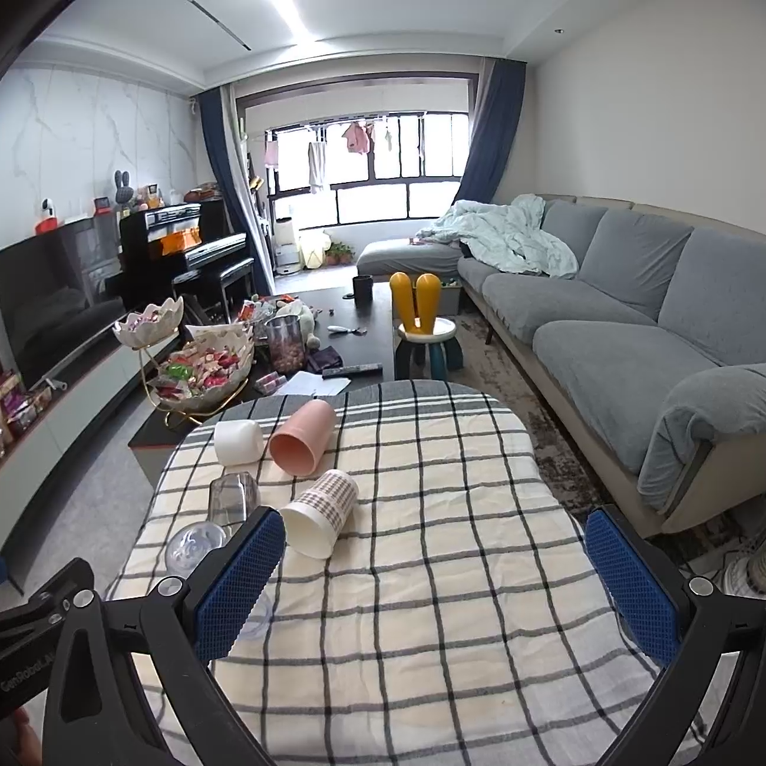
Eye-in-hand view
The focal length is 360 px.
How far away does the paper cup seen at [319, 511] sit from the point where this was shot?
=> 353 mm
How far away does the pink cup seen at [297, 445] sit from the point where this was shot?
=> 472 mm
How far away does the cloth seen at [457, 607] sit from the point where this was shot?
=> 321 mm
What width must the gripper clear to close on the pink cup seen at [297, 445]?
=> 68 mm
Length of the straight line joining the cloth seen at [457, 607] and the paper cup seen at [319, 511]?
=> 172 mm
